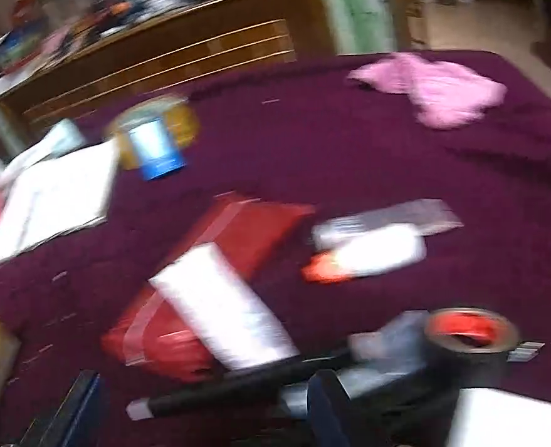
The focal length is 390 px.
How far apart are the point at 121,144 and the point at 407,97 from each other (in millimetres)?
360

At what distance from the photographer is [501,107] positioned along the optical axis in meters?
0.385

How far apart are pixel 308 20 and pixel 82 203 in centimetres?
91.5

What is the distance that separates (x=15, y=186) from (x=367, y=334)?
51.6cm

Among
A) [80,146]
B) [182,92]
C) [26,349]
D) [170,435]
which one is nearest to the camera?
[170,435]

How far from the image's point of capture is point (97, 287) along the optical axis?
31.1 cm

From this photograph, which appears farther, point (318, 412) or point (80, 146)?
point (80, 146)

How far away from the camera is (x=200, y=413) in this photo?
20.7 cm

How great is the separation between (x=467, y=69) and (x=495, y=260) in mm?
317

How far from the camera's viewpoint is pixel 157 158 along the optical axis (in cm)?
41.1

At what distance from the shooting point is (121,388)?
0.750ft

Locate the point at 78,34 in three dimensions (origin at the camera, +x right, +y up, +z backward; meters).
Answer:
(-0.644, 0.697, -1.107)

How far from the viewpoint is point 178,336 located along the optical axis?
23.2cm

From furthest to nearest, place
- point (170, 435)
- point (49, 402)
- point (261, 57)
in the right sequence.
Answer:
point (261, 57) → point (49, 402) → point (170, 435)

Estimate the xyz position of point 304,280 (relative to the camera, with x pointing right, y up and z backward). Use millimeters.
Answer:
(21, -39, -269)

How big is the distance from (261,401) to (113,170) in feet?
1.181

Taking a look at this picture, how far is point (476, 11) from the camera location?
324.7 centimetres

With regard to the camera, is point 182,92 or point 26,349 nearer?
point 26,349

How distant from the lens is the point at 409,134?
0.381m

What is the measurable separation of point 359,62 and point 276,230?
1.305ft

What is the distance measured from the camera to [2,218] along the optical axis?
42.8 cm

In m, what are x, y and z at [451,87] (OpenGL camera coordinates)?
(0.204, 0.158, -0.389)

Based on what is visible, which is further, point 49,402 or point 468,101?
point 468,101
